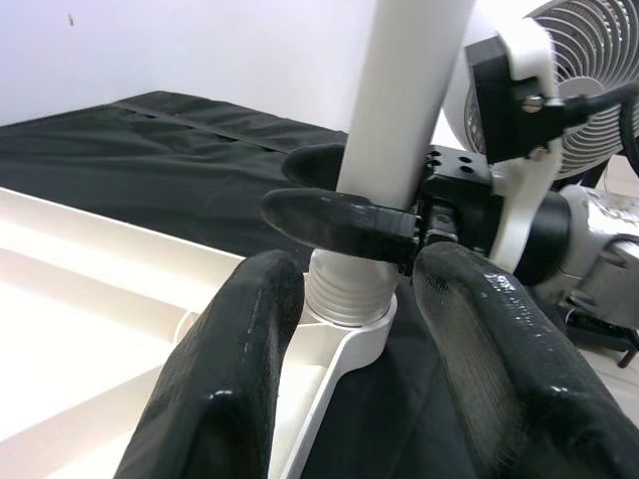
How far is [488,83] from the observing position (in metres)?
0.139

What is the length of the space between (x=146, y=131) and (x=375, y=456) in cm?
55.3

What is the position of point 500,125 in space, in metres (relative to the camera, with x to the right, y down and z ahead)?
(0.063, -0.040, 0.144)

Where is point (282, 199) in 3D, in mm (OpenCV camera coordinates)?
(-15, -16, 165)

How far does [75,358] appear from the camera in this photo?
235 mm

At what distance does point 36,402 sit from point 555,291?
261 mm

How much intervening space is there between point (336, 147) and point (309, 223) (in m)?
0.074

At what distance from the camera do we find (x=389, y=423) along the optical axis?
0.757ft

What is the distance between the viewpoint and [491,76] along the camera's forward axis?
0.454 feet

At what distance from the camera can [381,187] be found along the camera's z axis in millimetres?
179

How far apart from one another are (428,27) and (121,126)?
0.567 m

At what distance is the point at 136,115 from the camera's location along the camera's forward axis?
650 mm

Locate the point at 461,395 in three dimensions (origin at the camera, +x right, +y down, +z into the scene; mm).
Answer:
(25, 28, 73)

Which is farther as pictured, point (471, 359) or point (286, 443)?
point (286, 443)

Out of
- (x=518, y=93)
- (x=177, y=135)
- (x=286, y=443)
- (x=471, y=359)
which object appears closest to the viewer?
(x=471, y=359)

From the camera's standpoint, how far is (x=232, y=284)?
0.077 m

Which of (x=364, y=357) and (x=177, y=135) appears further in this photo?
(x=177, y=135)

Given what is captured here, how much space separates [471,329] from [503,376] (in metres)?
0.011

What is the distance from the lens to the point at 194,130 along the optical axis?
2.006 feet

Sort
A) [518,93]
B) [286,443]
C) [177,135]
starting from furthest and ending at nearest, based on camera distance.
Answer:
[177,135], [286,443], [518,93]

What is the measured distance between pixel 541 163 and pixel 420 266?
85 millimetres

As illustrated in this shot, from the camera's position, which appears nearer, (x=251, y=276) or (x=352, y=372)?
(x=251, y=276)

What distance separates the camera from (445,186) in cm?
16.8
